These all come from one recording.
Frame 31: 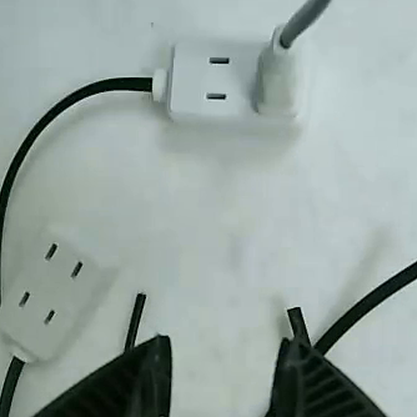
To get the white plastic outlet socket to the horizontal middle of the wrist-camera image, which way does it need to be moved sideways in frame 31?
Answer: Right.
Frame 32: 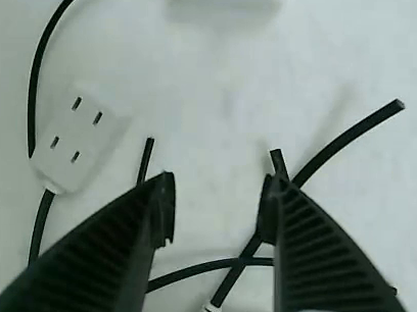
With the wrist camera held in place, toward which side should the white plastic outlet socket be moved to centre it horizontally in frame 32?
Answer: Right.
